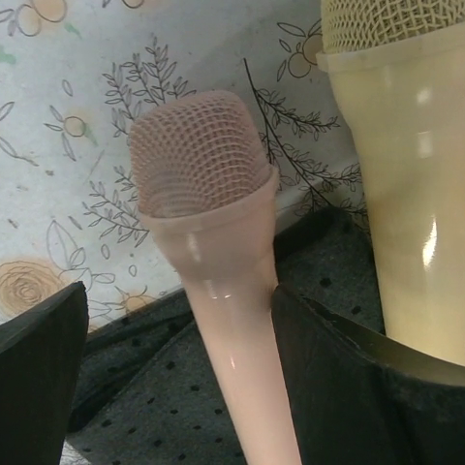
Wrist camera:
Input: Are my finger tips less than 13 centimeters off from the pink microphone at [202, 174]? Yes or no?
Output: Yes
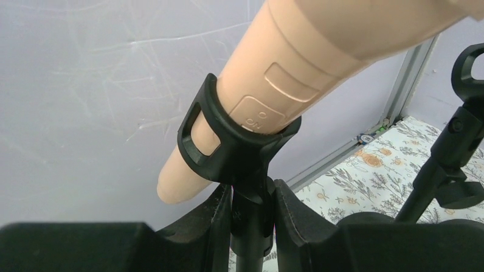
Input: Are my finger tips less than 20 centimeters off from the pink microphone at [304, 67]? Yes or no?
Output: Yes
